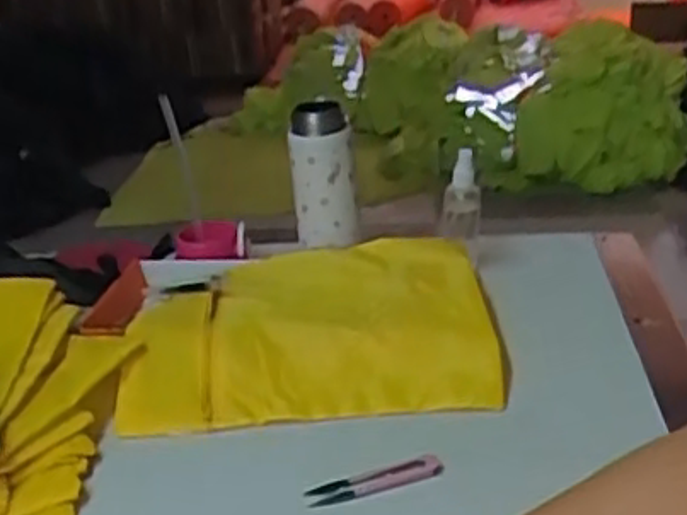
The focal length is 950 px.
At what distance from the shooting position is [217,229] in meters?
1.071

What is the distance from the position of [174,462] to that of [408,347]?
21.6 cm

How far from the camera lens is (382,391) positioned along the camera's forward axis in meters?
0.810

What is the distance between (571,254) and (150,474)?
0.603m

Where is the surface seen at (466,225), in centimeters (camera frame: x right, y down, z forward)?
(13.8, -3.5, 106.4)

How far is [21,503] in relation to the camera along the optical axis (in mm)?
696

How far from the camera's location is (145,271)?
1.026 meters

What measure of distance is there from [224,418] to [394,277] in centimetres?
25.9

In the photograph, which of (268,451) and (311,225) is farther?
(311,225)

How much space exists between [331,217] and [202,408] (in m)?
0.294

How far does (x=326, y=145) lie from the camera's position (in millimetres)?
972

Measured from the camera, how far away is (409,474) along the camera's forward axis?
2.344 feet

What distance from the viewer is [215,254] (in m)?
1.032

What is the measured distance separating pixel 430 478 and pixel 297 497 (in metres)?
0.101

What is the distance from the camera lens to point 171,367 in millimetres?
827

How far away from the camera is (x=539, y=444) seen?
0.717 metres

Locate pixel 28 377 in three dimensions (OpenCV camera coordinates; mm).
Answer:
(-278, 106, 848)

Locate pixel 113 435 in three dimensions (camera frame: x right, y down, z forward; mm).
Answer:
(-187, 145, 781)

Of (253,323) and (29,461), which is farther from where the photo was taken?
(253,323)

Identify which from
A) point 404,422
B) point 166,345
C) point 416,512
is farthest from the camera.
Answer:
point 166,345

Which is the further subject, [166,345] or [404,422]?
[166,345]

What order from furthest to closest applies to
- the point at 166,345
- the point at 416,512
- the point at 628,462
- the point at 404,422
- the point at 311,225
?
the point at 311,225, the point at 166,345, the point at 404,422, the point at 416,512, the point at 628,462

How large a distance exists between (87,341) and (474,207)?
42.4cm
